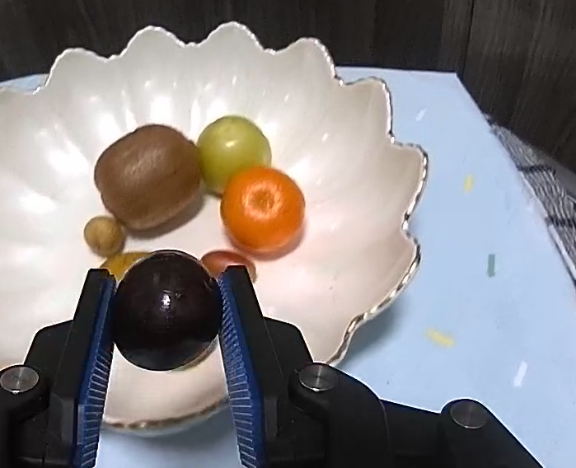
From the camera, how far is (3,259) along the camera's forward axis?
27.4 centimetres

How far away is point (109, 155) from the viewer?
0.275 meters

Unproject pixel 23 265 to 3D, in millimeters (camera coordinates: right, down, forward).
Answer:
(-158, 23, 279)

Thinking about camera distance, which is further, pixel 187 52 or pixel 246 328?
pixel 187 52

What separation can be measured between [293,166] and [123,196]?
115 mm

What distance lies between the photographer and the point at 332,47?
56.8 cm

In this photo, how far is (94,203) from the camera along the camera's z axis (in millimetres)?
320

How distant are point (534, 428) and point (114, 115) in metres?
0.337

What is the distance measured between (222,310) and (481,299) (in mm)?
204

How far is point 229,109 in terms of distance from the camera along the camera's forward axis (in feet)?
1.148

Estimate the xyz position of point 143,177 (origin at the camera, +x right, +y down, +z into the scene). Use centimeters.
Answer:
(-7.9, -3.1, 27.2)

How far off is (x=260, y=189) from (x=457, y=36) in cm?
27.6

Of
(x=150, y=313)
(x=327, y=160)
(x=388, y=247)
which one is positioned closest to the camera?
(x=150, y=313)

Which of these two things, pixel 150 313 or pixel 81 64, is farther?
pixel 81 64

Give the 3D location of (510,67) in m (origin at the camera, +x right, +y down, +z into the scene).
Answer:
(0.201, -0.132, 0.399)

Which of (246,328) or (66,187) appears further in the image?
(66,187)

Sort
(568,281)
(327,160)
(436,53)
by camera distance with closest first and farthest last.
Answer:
(568,281), (327,160), (436,53)

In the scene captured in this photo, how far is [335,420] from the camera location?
0.077m

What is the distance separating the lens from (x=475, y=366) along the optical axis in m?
0.250

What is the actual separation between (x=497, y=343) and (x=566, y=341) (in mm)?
43

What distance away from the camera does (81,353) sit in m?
0.087

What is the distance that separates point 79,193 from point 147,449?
0.185 m

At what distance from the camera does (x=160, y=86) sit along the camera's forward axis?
349mm
